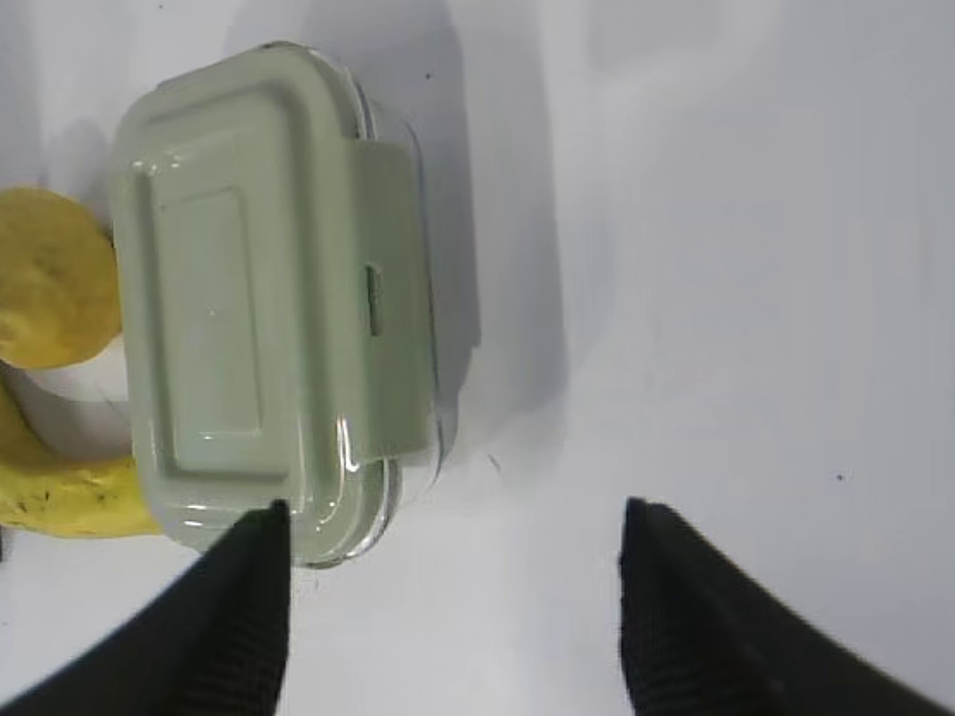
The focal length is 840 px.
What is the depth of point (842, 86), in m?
0.20
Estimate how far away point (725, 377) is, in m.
0.22
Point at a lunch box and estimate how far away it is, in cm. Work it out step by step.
Position in the image: (276, 293)
Edges: (253, 48), (301, 564)
Size in the image = sqrt((301 - 253)^2 + (564 - 48)^2) = 518 px
Actual size ≈ 14.3 cm
Depth = focal length * actual size / size in the image = 840 * 14.3 / 518 = 23.2 cm
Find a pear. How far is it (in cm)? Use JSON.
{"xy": [16, 286], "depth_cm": 31.9}
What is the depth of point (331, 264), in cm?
22.0
